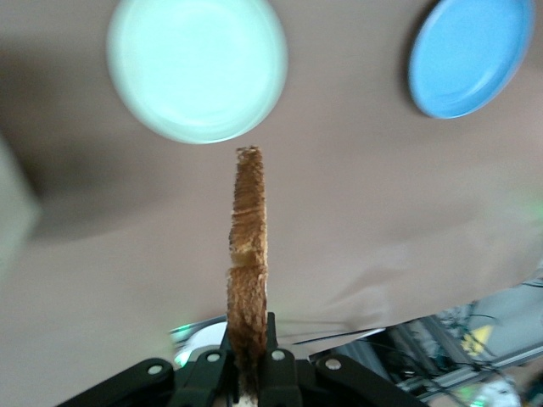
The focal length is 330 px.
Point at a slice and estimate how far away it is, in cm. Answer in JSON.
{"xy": [247, 271], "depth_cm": 11.9}
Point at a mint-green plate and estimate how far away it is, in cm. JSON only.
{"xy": [197, 69], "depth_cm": 41.3}
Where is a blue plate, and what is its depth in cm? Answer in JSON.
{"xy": [473, 55], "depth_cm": 51.0}
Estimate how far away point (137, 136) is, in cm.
44.4
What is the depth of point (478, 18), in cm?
47.8
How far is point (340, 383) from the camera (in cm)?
10.0
